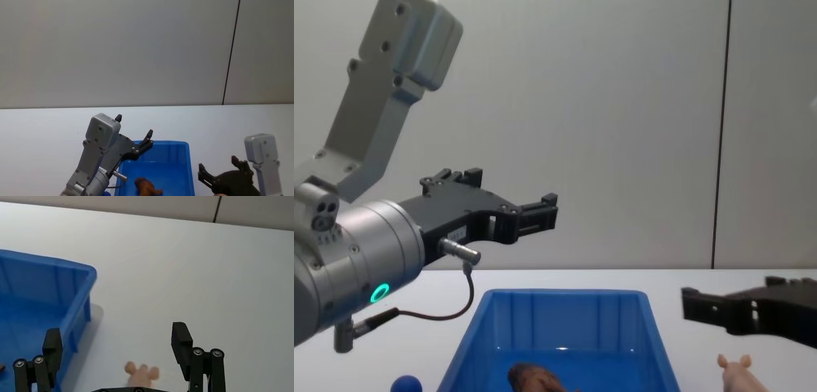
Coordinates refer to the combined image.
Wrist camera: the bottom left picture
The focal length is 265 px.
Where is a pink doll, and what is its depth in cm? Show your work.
Pixel: (141, 372)
Opposite edges: (127, 373), (159, 376)
Size in the image = √((159 − 127)² + (376 − 373)²) = 32 px
Actual size ≈ 3.5 cm
Depth = focal length × actual size ÷ size in the image = 265 × 3.5 ÷ 32 = 29.0 cm
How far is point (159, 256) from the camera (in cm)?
45.1
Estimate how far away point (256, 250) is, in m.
0.462
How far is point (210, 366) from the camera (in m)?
0.143
